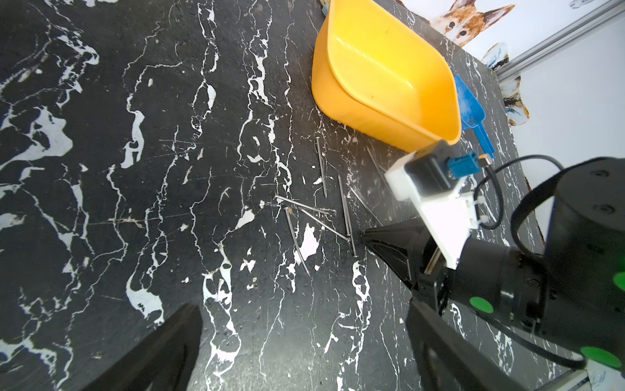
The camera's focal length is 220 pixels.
estimated depth of point column 307, row 255 (cm):
24.0
camera range to the box @ column 385, row 74 (cm):
37.4
camera depth of point column 470, row 340 (cm):
32.6
camera distance point column 196, row 25 minus point column 538, row 263 (cm):
7.2
camera depth of point column 51, row 138 (cm):
16.7
point column 317, row 325 depth value (cm):
22.7
